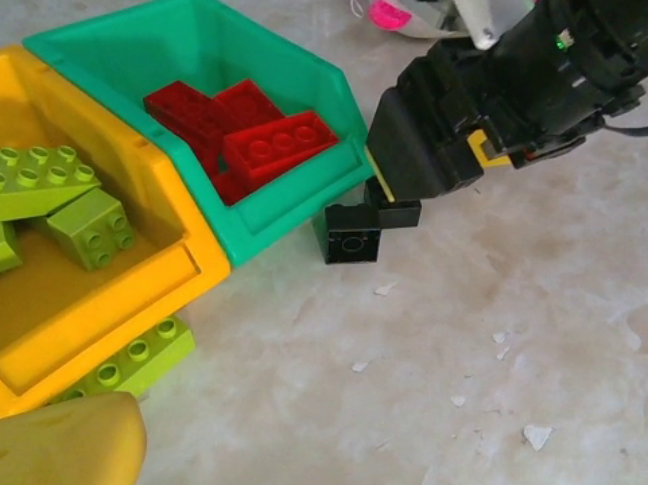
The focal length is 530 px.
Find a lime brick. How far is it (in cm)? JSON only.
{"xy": [28, 182], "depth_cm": 25.9}
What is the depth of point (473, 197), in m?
0.38
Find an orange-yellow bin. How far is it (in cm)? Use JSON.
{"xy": [55, 319], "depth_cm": 22.6}
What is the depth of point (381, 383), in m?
0.28
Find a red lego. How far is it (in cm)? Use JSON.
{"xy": [259, 152], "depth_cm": 31.8}
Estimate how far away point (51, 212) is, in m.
0.28
